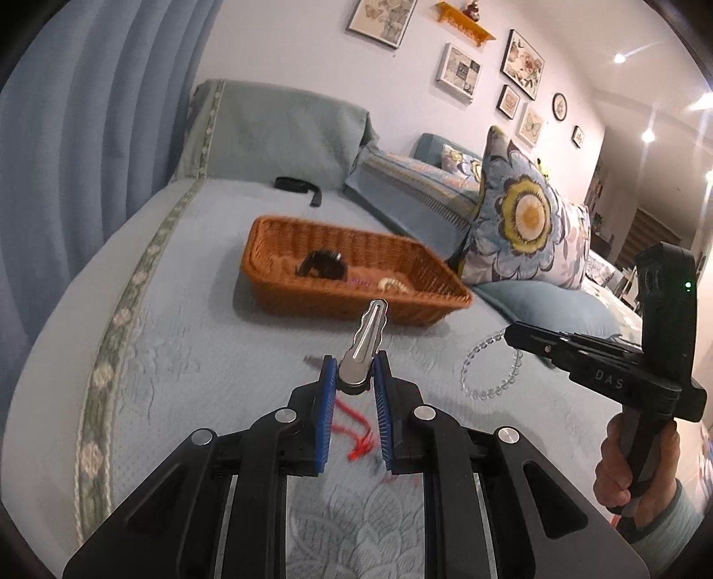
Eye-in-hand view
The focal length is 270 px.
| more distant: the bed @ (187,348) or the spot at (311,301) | the spot at (311,301) |
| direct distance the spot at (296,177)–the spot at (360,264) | 32 inches |
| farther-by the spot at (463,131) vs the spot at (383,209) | 21 inches |
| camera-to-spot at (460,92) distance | 50 inches |
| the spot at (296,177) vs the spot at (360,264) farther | the spot at (296,177) |
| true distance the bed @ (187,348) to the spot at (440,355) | 11 inches |
